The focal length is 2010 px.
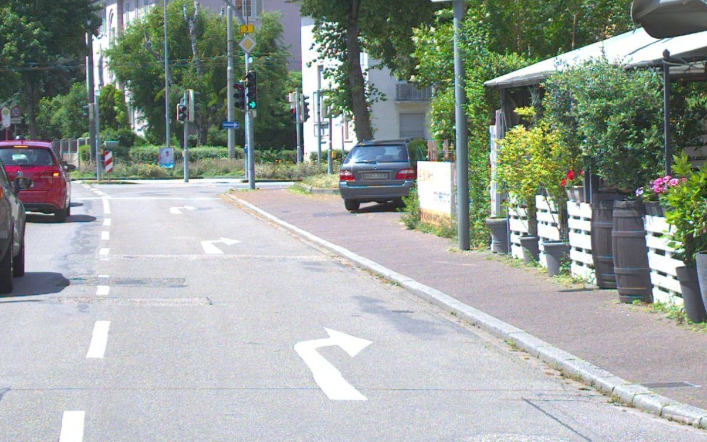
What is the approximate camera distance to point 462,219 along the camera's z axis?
101ft

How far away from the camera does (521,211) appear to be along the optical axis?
23.6 meters

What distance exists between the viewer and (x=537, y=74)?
24.7 meters

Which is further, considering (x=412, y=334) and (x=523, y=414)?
(x=412, y=334)

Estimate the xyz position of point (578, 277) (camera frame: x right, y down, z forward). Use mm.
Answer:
(2399, 600, 21463)

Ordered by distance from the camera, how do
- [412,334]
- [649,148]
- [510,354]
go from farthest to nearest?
[649,148], [412,334], [510,354]

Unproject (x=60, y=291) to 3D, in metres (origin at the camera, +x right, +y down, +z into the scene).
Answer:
(-2.96, 0.71, 20.48)

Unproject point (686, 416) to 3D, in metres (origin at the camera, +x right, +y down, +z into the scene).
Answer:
(1.95, 1.14, 11.78)

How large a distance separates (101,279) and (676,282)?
7425 millimetres

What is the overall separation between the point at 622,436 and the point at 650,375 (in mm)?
2758

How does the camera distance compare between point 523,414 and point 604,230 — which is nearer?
point 523,414

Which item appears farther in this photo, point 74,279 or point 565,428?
point 74,279

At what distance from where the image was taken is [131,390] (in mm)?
12759

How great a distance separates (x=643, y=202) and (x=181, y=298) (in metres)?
4.89

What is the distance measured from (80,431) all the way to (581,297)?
950cm

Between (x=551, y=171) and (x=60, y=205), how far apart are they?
19.3 metres

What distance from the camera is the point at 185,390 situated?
500 inches

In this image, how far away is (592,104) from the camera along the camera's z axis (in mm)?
20236

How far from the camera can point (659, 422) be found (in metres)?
11.7

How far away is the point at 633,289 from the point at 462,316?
6.54 ft

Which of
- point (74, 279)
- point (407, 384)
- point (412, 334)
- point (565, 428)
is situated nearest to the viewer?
point (565, 428)

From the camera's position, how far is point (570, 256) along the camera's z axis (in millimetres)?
21544

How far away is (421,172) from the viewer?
135ft
